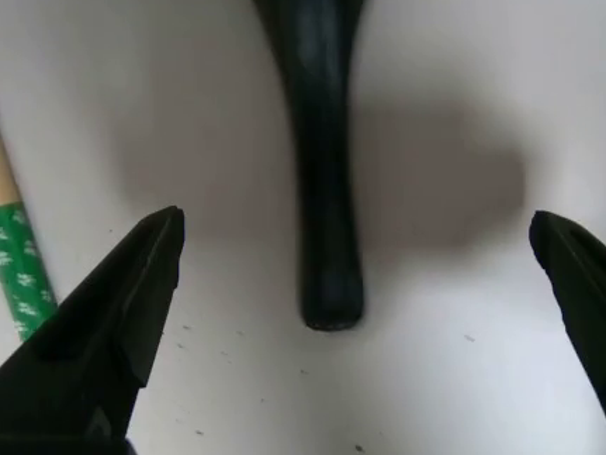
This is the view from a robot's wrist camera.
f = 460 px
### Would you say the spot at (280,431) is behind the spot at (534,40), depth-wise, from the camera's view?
yes

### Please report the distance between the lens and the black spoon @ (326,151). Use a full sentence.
The range from the camera to the black spoon @ (326,151) is 5.5 inches.

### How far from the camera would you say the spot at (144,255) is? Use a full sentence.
The spot at (144,255) appears at a camera distance of 4.0 inches.

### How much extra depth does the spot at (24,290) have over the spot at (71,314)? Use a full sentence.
The range offset of the spot at (24,290) beyond the spot at (71,314) is 3.0 inches.

